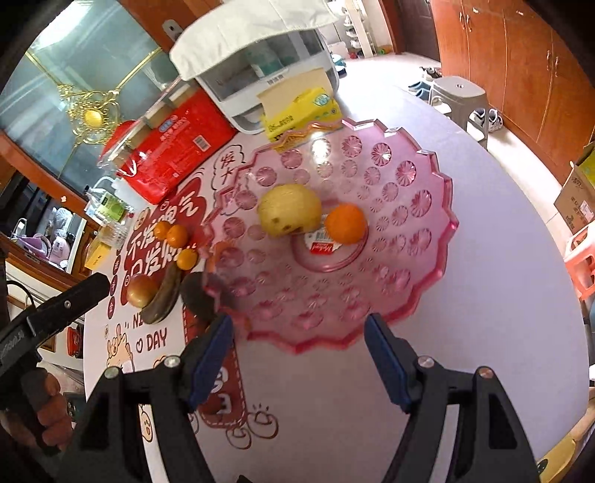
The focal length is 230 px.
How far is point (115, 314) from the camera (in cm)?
42.3
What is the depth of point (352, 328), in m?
0.156
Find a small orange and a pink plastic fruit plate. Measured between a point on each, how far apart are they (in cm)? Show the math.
Small orange: pixel (346, 223), depth ~ 22.6 cm
Pink plastic fruit plate: pixel (302, 301), depth ~ 22.2 cm
Gap in the image plane ~ 8.9 cm
Depth gap = 22.6 - 22.2 = 0.4 cm
Total distance = sqrt(gap in the image plane**2 + depth gap**2) = sqrt(8.9**2 + 0.4**2) = 8.9 cm
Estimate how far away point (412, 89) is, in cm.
134.3
